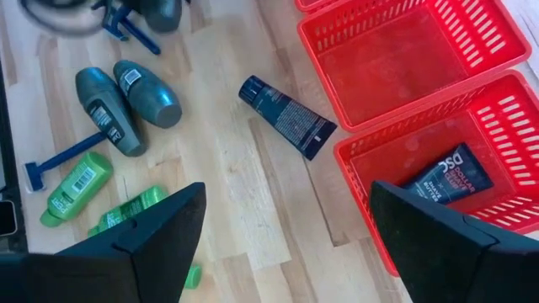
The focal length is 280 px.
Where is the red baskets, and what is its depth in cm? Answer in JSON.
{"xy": [404, 84], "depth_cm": 27.4}
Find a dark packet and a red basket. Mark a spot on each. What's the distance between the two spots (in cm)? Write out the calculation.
Dark packet: pixel (446, 181), depth ~ 24.3 cm
Red basket: pixel (497, 126), depth ~ 23.7 cm
Difference in the image plane ~ 6.3 cm
Depth difference = 24.3 - 23.7 = 0.6 cm
Total distance = sqrt(difference in the image plane**2 + depth difference**2) = sqrt(6.3**2 + 0.6**2) = 6.3 cm
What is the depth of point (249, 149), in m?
0.298
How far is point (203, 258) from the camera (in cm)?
29.4
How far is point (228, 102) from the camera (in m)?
0.309
